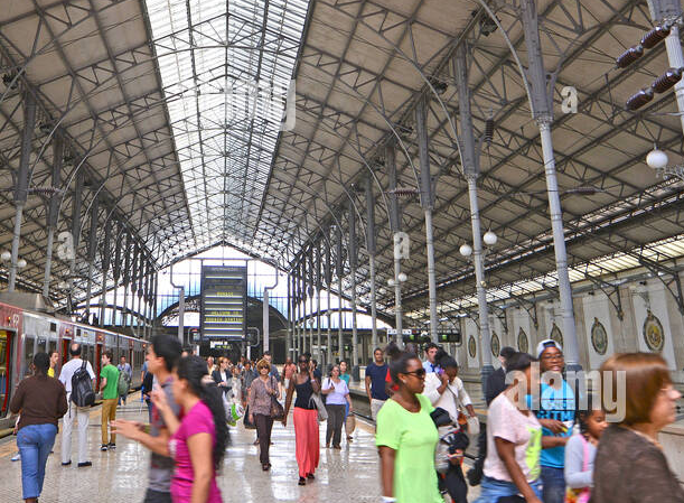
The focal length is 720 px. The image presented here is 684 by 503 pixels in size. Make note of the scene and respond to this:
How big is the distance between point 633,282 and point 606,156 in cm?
1151

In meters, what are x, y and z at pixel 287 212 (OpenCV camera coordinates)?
(-4.50, -3.19, 56.88)

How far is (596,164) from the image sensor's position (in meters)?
29.5

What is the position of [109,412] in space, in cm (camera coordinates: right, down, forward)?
(-455, 310, 1394)

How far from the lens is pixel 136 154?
40.7m

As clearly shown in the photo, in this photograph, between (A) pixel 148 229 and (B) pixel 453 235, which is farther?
(A) pixel 148 229

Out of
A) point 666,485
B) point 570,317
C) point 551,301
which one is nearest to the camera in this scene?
point 666,485

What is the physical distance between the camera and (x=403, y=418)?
14.4 ft

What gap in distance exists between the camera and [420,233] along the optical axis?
46.7 meters

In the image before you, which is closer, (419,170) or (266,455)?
(266,455)

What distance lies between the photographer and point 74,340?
22.4m

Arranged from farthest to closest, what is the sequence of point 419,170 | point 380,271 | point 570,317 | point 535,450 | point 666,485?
point 380,271
point 419,170
point 570,317
point 535,450
point 666,485

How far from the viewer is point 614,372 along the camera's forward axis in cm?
295

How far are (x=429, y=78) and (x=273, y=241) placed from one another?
156ft

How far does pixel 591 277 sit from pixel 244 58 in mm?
21159

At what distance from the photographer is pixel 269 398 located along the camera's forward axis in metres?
13.4

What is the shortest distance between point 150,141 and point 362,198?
12828mm

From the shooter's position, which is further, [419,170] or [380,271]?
[380,271]

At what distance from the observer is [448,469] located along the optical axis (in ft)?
18.1

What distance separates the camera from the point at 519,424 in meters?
4.77

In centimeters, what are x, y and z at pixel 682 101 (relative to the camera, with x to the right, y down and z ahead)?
(508, -234, 1157)

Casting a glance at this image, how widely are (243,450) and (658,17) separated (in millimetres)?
11465

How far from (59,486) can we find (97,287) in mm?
57841
